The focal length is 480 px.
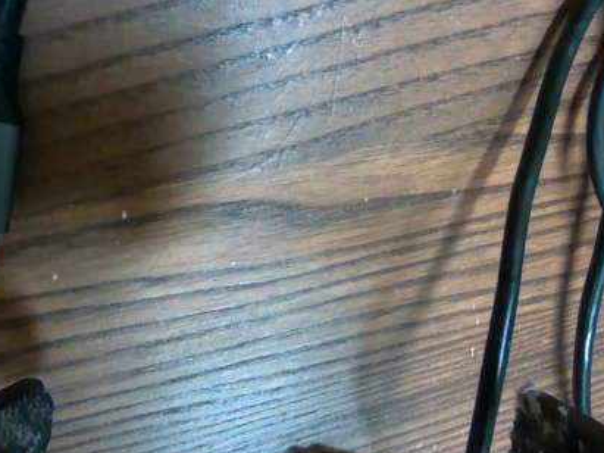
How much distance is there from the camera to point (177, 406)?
11.6 centimetres

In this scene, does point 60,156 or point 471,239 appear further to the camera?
point 471,239

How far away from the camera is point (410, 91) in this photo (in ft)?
0.363

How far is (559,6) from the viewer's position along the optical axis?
0.380 feet

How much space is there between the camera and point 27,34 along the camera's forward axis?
85mm

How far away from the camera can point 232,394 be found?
12.0 centimetres

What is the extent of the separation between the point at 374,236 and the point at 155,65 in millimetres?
63

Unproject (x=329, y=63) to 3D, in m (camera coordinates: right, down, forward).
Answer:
(0.006, -0.035, 0.103)

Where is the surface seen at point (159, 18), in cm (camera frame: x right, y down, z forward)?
(-2.7, -3.9, 9.1)

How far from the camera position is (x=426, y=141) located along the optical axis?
11.6 cm

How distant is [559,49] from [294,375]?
0.104 m

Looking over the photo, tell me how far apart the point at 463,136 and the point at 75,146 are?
88 mm

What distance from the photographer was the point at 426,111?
11.3 centimetres

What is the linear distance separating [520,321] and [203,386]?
0.094 m

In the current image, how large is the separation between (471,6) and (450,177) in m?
0.039

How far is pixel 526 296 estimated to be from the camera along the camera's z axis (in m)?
0.141

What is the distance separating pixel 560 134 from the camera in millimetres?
127

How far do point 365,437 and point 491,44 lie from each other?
0.360ft

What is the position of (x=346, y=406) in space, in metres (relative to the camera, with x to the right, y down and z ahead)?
(0.012, 0.050, 0.132)

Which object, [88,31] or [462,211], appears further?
[462,211]
